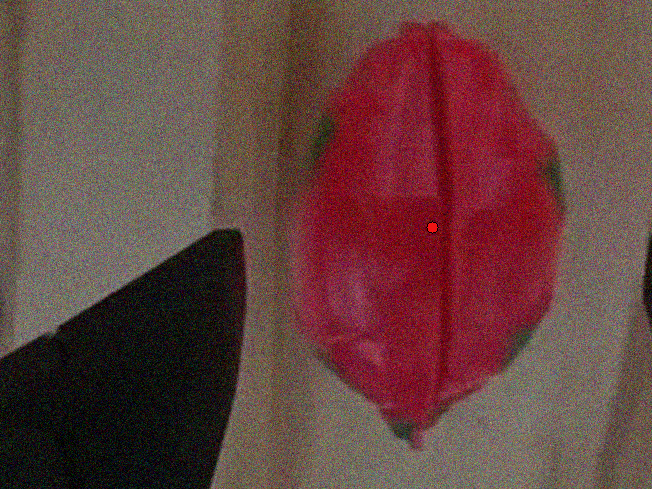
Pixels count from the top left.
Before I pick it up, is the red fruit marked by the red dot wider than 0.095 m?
No.
